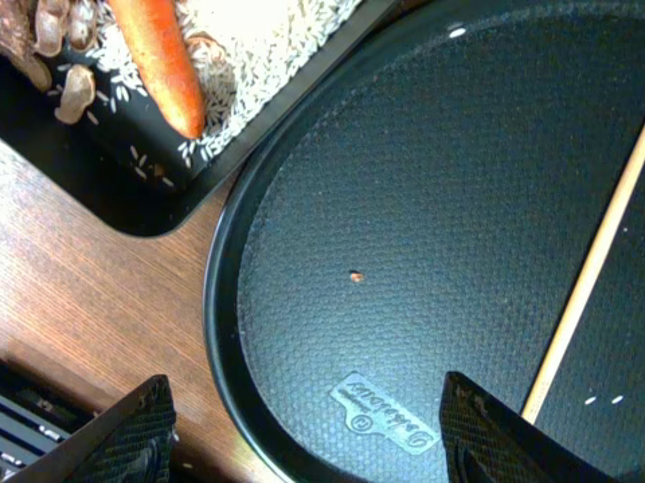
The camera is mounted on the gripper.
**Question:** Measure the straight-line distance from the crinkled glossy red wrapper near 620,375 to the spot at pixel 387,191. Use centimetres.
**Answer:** Not in view

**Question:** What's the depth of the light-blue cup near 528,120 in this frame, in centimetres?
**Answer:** Light-blue cup not found

**Question:** Locate a shallow black tray and estimate the distance from the camera (centimetres).
**Answer:** 135,201, 21.7 cm

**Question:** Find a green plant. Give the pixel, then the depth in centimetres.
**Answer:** Not in this picture

**Question:** Point to the carrot.
**Answer:** 155,61

**Question:** Out of the spot at pixel 495,188 and the spot at pixel 426,379, which one is the farther away?
**Answer:** spot at pixel 426,379

